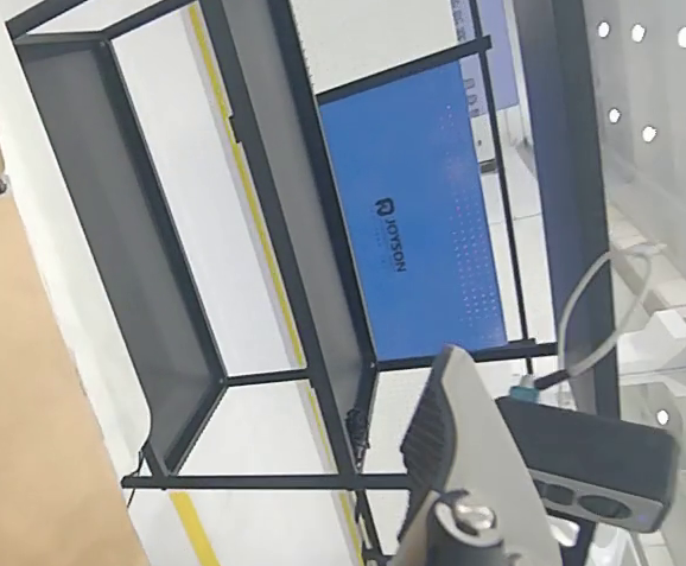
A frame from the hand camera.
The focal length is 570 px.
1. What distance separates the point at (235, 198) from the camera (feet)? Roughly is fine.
9 feet
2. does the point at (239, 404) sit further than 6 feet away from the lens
yes
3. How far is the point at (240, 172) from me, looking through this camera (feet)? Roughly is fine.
10 feet
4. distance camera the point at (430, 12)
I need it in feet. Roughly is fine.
9 feet
